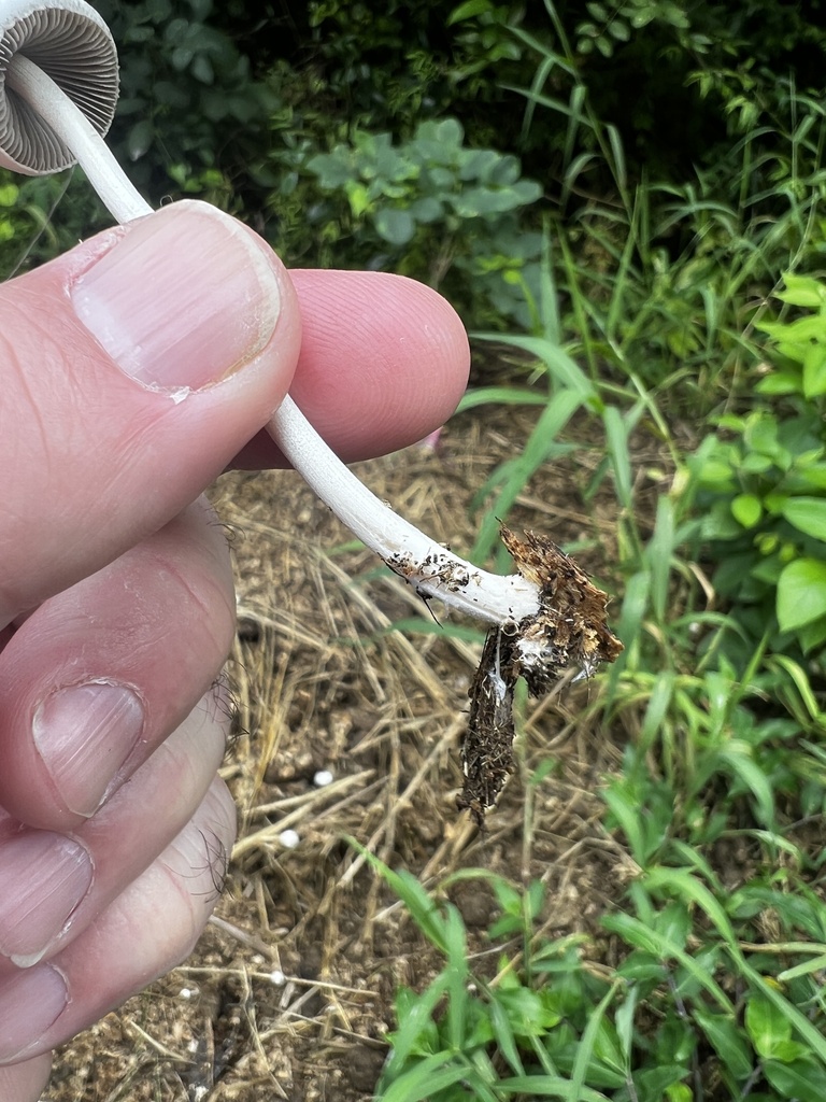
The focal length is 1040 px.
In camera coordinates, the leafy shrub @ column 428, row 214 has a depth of 44.0 inches.
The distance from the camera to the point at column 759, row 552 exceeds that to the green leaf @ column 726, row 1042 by 10.9 inches.
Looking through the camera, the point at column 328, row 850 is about 34.7 inches away.
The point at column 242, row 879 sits 34.5 inches from the camera.
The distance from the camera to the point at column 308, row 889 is 34.2 inches.
